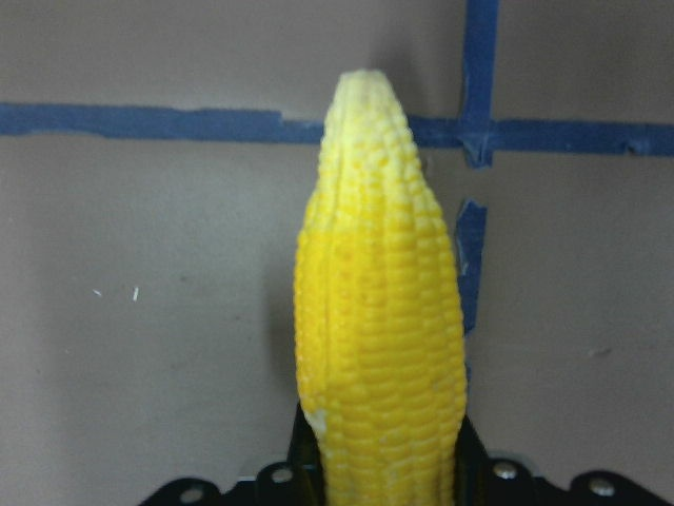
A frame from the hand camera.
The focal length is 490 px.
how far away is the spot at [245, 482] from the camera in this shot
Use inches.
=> 4.6 inches
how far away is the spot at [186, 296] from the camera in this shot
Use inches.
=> 7.1 inches
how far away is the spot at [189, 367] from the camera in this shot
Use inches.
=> 7.4 inches
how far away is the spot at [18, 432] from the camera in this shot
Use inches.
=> 7.6 inches
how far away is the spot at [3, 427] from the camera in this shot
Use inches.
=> 7.6 inches
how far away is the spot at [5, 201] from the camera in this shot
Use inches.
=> 6.8 inches
